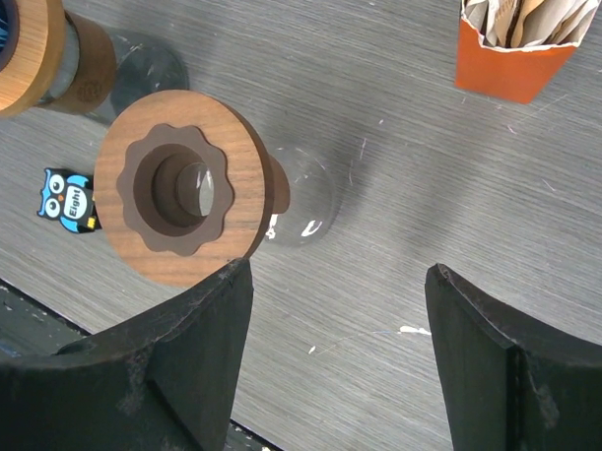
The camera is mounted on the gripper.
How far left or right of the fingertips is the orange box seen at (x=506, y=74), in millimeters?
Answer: Right by 93 millimeters.
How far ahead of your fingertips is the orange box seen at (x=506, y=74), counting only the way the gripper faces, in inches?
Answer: Approx. 5.2 inches.
